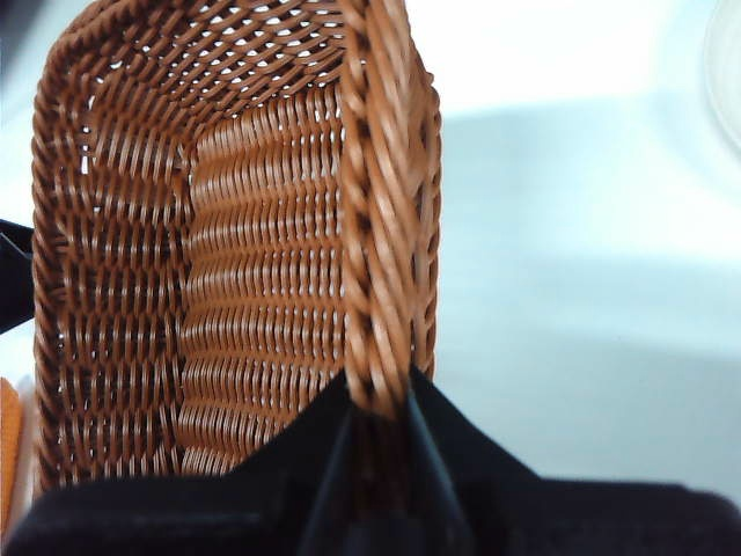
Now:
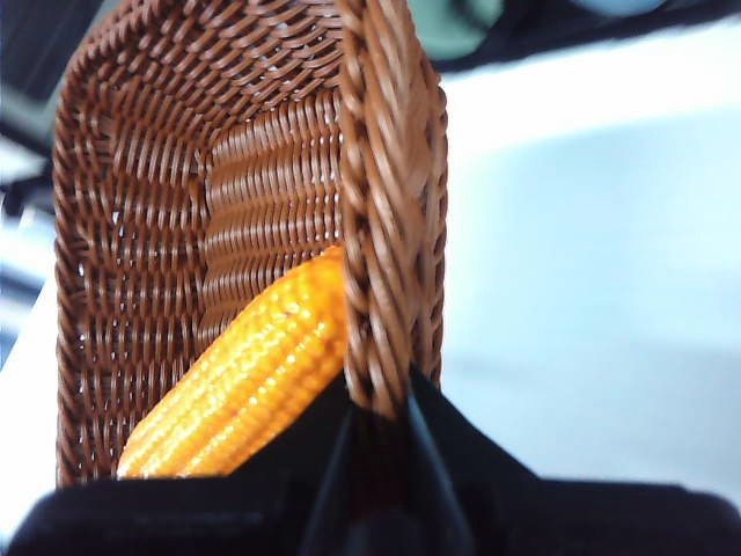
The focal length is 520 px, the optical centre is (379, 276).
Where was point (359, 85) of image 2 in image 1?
moved
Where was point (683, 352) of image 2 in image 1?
[455, 239]
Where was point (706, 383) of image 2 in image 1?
[470, 264]
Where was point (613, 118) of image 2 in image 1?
[417, 35]
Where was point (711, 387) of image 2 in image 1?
[474, 266]
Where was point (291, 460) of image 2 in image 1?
on the gripper
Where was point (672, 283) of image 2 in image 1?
[452, 181]
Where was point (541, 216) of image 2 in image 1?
hidden
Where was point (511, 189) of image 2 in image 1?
hidden
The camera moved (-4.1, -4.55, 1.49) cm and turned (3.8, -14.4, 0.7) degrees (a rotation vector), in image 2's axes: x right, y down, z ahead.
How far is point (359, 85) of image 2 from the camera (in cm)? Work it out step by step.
Same point in image 1: it moved, so can't triangulate
Estimated depth ≈ 11.4 cm
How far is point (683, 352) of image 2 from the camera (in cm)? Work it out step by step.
Same point in image 1: (455, 239)
Lens distortion: small
Corrected for the turn = (455, 239) rotated by (-3.8, 14.4, -0.7) degrees = (596, 270)
Parallax in x = 596 − 683 = -87 px
Pixels from centre = 596 − 379 = 217 px
Depth = (focal length × move right − pixels from centre × move ahead) / parallax = (520 × (-4.1) − 217 × 1.49) / (-87) = (-2132 − 323.33) / (-87) = -2455.33 / (-87) = 28.2 cm
